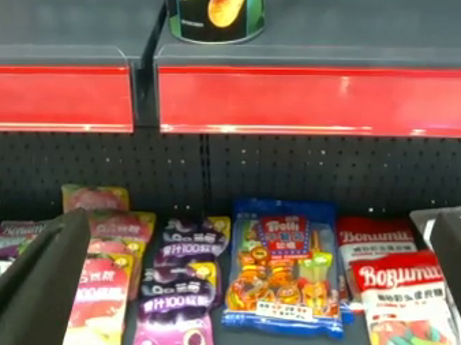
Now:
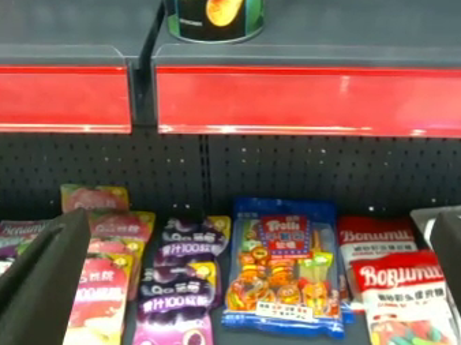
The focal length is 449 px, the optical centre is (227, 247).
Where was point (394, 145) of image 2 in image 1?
[394, 145]
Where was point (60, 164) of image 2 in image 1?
[62, 164]
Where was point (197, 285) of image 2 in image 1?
[197, 285]
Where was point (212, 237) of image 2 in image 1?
[212, 238]
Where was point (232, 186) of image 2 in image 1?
[232, 186]
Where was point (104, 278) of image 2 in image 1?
[105, 278]
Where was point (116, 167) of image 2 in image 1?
[117, 167]
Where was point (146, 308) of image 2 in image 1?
[147, 308]
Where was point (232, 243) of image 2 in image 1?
[232, 243]
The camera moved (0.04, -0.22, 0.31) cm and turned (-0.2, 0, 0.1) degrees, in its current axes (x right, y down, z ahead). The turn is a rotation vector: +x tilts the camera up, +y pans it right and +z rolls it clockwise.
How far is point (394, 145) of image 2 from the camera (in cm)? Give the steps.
Match in image 1: (394, 145)
Lens distortion: small
Corrected for the turn = (394, 145) rotated by (0.2, 0, -0.1) degrees = (394, 143)
Shift in y = 143 - 145 = -2 px, too small to triangulate
Depth by eye ≈ 66.3 cm
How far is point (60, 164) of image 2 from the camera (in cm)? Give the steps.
Match in image 1: (62, 164)
Lens distortion: small
Corrected for the turn = (62, 164) rotated by (0.2, 0, -0.1) degrees = (62, 163)
Shift in x = 62 - 60 = 2 px, too small to triangulate
Depth by eye ≈ 72.0 cm
